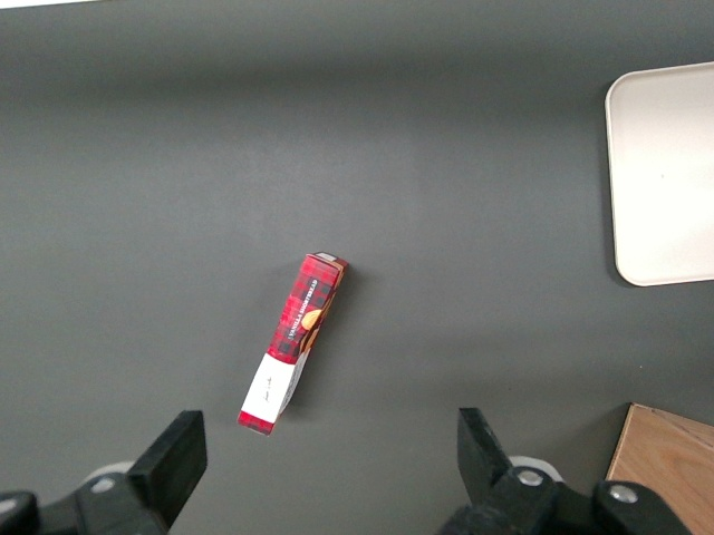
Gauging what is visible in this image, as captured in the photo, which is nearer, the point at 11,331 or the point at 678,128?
the point at 678,128

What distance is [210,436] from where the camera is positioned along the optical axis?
1.988ft

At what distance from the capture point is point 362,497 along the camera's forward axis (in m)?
0.604

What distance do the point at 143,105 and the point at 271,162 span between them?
187mm

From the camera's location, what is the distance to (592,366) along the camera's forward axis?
0.574 metres

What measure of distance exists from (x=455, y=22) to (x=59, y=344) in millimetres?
684

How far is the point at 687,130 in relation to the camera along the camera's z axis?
54.8 centimetres

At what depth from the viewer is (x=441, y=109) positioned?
55.5 cm

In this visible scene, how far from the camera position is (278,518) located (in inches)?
24.07

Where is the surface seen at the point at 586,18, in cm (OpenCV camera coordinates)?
(28.5, -32.1, 54.1)

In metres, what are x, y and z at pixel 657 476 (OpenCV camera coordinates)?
(0.348, 0.238, 0.504)

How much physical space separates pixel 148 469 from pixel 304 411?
51.2 centimetres

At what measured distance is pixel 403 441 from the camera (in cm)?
59.5

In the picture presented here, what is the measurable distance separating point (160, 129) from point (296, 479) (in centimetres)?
51.3

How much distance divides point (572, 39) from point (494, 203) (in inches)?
8.92

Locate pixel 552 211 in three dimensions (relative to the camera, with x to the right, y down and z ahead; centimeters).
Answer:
(25.0, -8.1, 56.0)

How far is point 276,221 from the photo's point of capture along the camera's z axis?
57.5 cm

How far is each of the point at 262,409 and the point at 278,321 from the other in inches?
4.84

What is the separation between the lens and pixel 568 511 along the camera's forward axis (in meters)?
0.095
